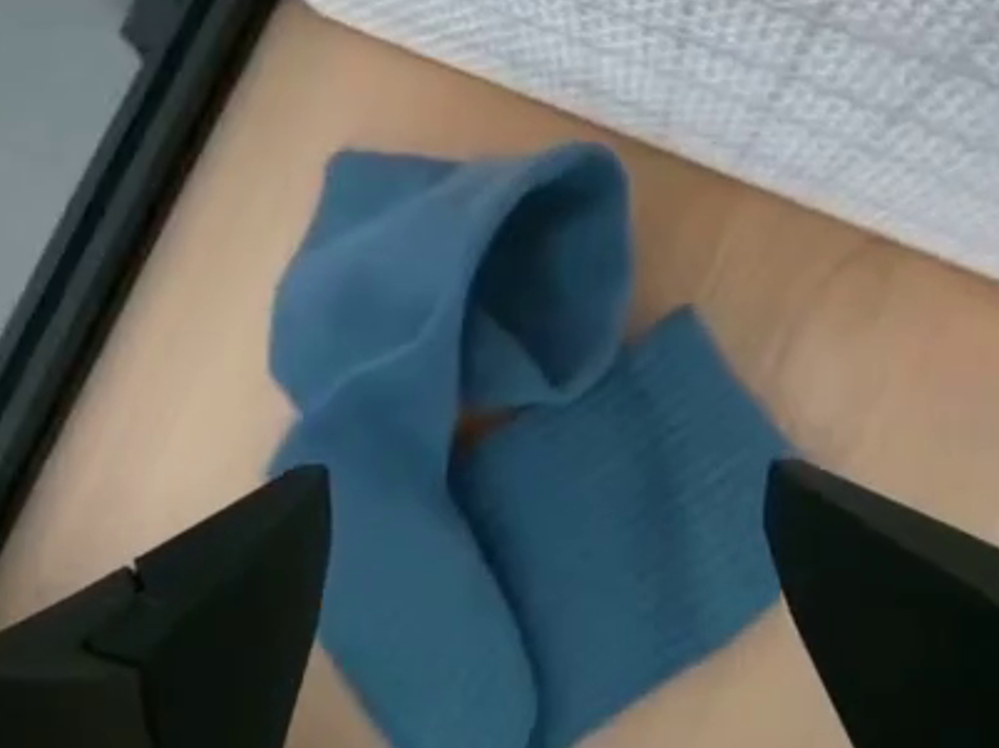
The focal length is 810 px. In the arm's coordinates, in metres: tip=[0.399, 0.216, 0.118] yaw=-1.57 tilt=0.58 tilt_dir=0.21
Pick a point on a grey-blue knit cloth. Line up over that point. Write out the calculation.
Grey-blue knit cloth: pixel (513, 490)
Going straight down, the gripper lands at: (564, 506)
Offset right in the image ≈ -0.013 m
Offset up in the image ≈ 0.004 m
Image right, in the arm's axes = (cos(yaw), sin(yaw)) = (cos(-1.57), sin(-1.57)) = (0.001, -1.000)
Image up, in the arm's axes = (-sin(yaw), cos(yaw)) = (1.000, 0.001)
Move = offset right × image right + offset up × image up = -0.013 × (0.001, -1.000) + 0.004 × (1.000, 0.001) = (0.004, 0.013) m
Target = tip + move = (0.399, 0.216) + (0.004, 0.013) = (0.403, 0.229) m
Length of the move = √(0.004² + 0.013²) = 0.014 m
Lined up before the move (within 0.02 m)? 0.014 < 0.02, so yes
